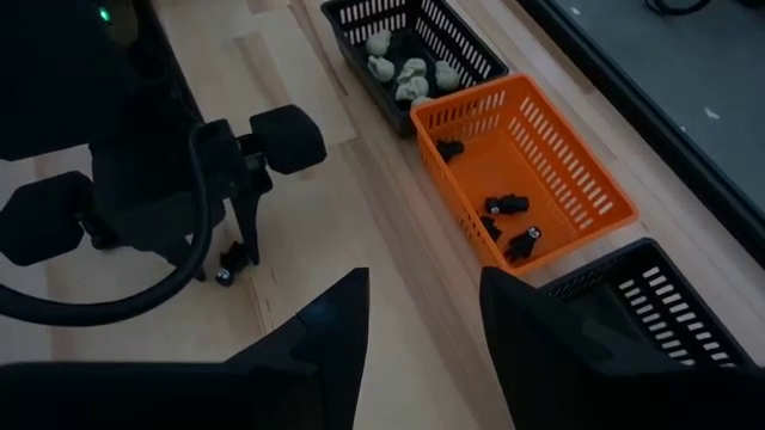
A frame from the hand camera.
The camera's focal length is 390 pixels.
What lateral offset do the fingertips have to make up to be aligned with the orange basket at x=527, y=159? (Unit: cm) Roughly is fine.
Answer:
Right by 12 cm.
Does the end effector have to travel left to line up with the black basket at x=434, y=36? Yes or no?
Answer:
No.
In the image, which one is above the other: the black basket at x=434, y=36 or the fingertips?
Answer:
The black basket at x=434, y=36.
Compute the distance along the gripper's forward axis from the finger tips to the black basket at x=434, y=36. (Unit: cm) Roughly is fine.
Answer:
Approx. 35 cm.
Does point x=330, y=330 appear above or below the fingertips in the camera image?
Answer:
Below.
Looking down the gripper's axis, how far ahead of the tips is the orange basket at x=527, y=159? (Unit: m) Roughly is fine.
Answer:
Approx. 0.25 m.
